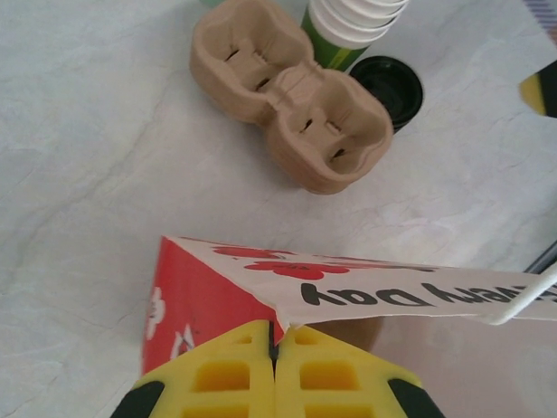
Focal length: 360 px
how far between the surface at (117, 193) and the surface at (62, 185)
Give it in cm. Return JSON.
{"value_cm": 5.1}
Depth estimate for the surface at (381, 27), please. Give it in cm. Return JSON.
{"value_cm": 33.0}
Would you say the surface at (359, 37) lies more than 20 centimeters from where the camera is? Return JSON.
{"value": true}
Depth check: which is nearer the camera, the surface at (186, 42) or the surface at (23, 307)? Return JSON.
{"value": "surface at (23, 307)"}
Straight-line distance, the surface at (80, 362) to the surface at (359, 37)? Give it in cm. Return JSON.
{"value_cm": 39.7}
What's the camera depth reading for the surface at (117, 193)? Give it in cm. Return JSON.
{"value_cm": 35.6}
What's the range from the camera to the surface at (80, 362)? Give it in cm. Return JSON.
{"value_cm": 31.6}
What's the z-distance of the surface at (62, 185) from the camera? Give it in cm. Return JSON.
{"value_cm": 34.4}
